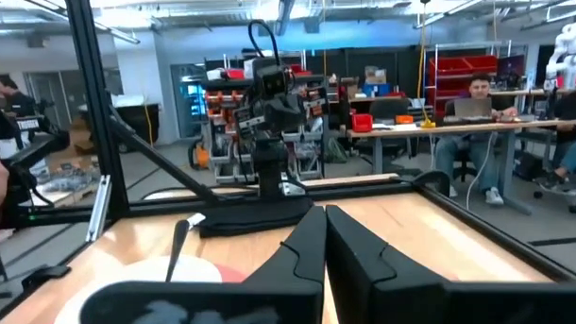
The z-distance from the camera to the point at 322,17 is 15.8 feet.
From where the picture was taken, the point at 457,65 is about 11.8 feet away.
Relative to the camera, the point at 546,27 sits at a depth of 14.9 feet.
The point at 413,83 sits 15.1 feet from the camera.
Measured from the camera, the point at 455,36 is 15.6 feet away.
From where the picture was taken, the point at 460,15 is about 15.3 feet away.
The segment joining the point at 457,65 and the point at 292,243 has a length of 13.9 feet.
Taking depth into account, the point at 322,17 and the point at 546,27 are 11.1 feet apart.
